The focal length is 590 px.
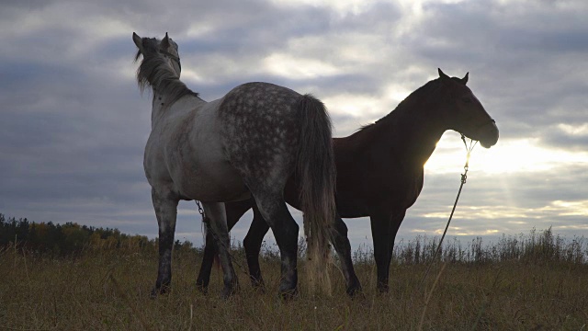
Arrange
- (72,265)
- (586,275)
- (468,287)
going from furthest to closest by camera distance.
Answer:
(586,275) > (72,265) > (468,287)

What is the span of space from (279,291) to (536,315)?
2089 mm

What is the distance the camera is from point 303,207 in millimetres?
5348

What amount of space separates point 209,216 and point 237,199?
0.74 meters

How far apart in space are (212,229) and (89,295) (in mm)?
1465

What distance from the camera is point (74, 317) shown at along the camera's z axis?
4879 millimetres

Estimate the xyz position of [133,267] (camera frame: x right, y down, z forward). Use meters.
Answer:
(-2.66, 1.68, 9.80)

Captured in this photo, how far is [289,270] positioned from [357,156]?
1.97m

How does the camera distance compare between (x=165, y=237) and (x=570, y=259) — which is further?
(x=570, y=259)

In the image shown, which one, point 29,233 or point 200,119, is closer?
point 200,119

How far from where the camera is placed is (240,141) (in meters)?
5.34

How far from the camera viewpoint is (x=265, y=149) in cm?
526

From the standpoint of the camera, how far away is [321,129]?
5262mm

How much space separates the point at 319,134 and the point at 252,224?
2.09 metres

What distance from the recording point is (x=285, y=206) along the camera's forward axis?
5258 millimetres

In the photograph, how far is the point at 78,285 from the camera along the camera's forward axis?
721cm

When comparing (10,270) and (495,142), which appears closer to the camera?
(495,142)

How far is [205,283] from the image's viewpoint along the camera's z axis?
696 cm

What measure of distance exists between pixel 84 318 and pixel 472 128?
458 centimetres

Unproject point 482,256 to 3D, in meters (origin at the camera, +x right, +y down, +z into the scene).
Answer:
(4.47, 2.16, 13.99)

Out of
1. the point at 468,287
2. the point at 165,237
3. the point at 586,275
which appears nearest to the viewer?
the point at 165,237

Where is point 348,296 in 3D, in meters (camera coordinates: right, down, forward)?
(0.50, 1.19, 5.38)

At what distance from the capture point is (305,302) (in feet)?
17.2
